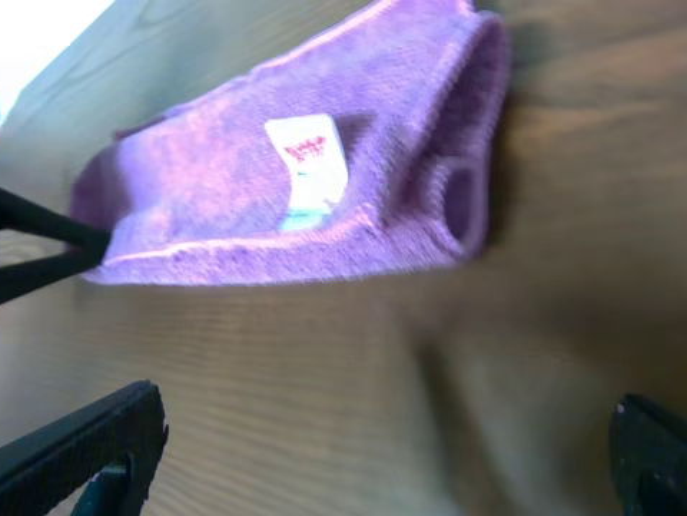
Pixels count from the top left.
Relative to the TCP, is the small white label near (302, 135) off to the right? No
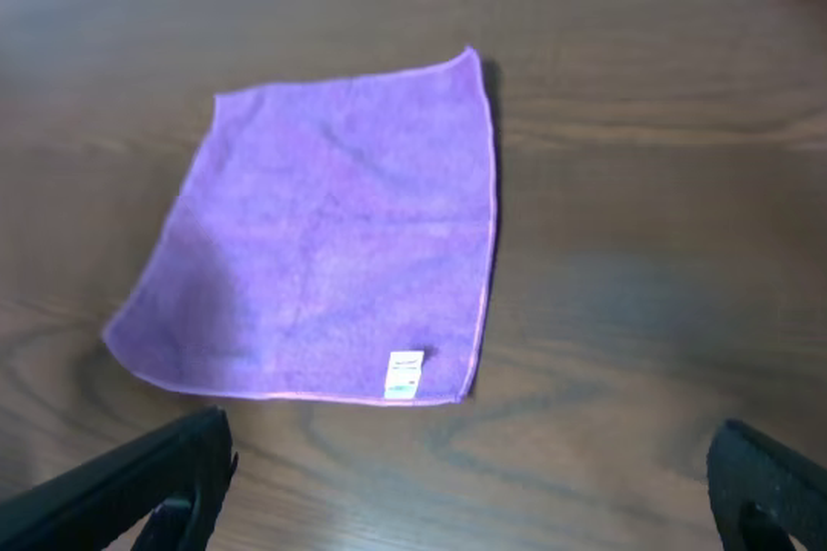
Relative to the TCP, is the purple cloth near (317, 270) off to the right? No
